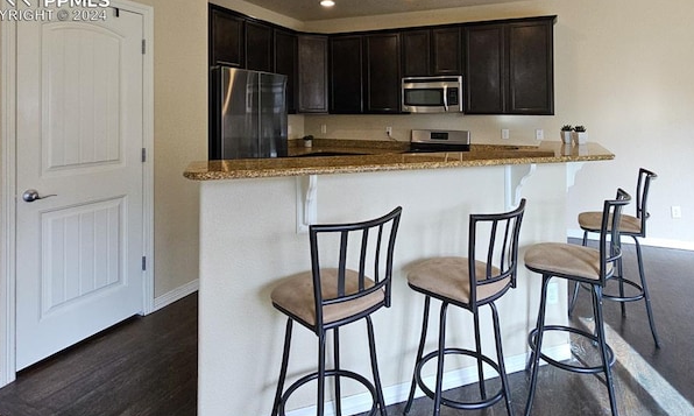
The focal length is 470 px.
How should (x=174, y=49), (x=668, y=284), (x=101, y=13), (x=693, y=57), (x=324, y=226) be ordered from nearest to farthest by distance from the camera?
(x=324, y=226) → (x=101, y=13) → (x=174, y=49) → (x=668, y=284) → (x=693, y=57)

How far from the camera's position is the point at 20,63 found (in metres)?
2.34

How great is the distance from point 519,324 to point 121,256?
2.46m

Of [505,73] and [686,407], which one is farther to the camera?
[505,73]

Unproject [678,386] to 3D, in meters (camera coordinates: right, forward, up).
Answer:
(1.65, 2.41, -0.89)

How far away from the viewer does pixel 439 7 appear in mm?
5659

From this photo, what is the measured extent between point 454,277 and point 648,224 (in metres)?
4.32

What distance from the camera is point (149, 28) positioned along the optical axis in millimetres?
3093

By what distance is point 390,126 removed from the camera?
6.19 meters

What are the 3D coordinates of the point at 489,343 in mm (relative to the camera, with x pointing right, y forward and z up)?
(737, 2469, -699)

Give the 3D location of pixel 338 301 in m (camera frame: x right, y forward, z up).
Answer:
(-0.03, 1.62, -0.32)

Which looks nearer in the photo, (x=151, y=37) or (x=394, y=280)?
(x=394, y=280)

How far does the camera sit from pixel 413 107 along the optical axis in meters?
5.61

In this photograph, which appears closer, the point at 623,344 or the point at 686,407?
the point at 686,407

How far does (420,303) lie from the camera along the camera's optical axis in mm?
2300

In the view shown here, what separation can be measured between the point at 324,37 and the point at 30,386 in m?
4.82

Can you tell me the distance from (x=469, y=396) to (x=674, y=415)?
2.91 ft

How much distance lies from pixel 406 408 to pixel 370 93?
4.33m

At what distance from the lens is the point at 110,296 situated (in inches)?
118

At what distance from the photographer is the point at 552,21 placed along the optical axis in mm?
4972

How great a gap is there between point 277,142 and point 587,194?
3.58 meters

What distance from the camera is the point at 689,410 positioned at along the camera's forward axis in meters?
2.19

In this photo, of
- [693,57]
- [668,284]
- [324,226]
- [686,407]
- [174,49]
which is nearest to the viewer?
[324,226]
